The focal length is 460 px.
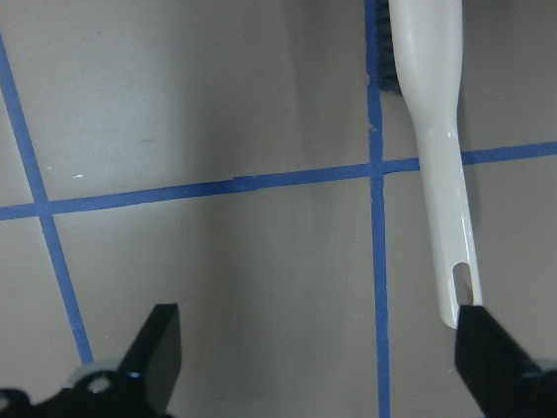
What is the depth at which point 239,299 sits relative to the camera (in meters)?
0.360

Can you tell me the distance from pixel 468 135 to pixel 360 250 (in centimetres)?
11.3

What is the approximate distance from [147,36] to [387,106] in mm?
165

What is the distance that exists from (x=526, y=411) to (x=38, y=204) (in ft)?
1.065

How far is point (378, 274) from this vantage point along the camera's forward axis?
0.357m

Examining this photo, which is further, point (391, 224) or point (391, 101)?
point (391, 224)

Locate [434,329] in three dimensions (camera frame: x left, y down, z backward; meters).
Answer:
(-0.127, 0.098, -0.376)

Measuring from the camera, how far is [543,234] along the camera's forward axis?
0.350 metres

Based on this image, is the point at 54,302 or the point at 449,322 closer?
the point at 449,322

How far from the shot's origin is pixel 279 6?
291mm

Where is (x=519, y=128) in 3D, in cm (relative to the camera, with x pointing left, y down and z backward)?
(-17.1, -5.7, -32.3)

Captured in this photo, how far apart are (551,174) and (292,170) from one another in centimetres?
19.0

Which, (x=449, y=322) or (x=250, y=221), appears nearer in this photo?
(x=449, y=322)

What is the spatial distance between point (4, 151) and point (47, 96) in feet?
0.166

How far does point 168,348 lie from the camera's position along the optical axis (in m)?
0.124

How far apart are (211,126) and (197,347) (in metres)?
0.178

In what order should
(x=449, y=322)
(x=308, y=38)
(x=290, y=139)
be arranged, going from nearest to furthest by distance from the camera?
(x=449, y=322), (x=308, y=38), (x=290, y=139)

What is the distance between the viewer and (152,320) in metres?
0.127

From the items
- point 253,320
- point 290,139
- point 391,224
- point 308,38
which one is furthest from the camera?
point 253,320

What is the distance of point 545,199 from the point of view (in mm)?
341

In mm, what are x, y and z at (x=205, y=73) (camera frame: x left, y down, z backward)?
(48, -89, -303)

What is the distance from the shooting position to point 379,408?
0.401 m

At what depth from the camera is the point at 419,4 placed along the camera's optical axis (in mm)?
241
